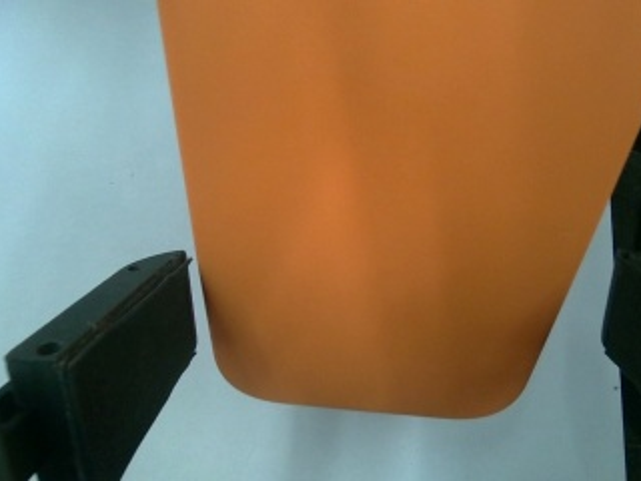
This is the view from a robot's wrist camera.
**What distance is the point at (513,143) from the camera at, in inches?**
2.6

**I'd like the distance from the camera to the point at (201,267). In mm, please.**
84

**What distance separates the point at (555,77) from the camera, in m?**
0.060

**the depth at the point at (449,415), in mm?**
105

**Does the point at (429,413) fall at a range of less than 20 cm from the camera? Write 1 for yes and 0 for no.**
1

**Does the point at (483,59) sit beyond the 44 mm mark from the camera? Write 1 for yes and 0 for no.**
1

